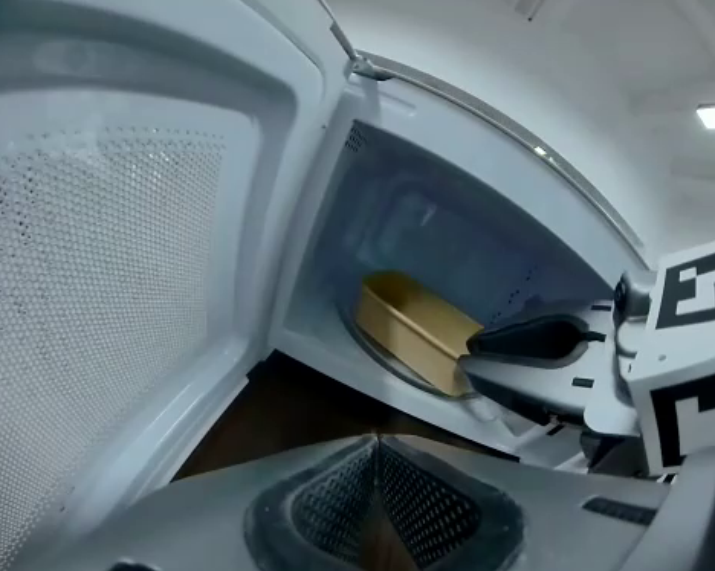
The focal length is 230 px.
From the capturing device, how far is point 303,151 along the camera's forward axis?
0.383 ft

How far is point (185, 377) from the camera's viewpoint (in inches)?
4.45

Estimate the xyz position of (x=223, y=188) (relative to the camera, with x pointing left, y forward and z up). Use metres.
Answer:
(0.056, 0.090, 0.042)

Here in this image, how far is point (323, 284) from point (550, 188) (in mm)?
239

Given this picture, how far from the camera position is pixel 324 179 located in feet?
0.480

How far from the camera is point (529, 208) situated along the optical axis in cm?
12.0

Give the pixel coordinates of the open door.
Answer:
[69,300]

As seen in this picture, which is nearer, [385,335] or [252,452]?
[252,452]

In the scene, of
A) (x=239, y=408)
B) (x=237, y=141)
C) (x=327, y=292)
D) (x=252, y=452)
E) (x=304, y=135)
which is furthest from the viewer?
(x=327, y=292)

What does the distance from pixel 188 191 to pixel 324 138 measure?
83mm

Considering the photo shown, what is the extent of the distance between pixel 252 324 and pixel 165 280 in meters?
0.089

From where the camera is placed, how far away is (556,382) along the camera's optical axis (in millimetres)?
92

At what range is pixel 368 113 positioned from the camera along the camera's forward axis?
0.127 meters

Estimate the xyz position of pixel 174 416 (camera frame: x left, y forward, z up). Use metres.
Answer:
(0.109, 0.103, -0.072)

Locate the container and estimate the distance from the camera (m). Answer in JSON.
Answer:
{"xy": [411, 329], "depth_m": 0.197}

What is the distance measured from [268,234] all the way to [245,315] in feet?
0.194

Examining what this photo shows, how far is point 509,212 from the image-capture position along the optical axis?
138mm

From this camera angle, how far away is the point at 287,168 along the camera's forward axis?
11.3 cm

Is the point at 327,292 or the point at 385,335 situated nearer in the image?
the point at 385,335
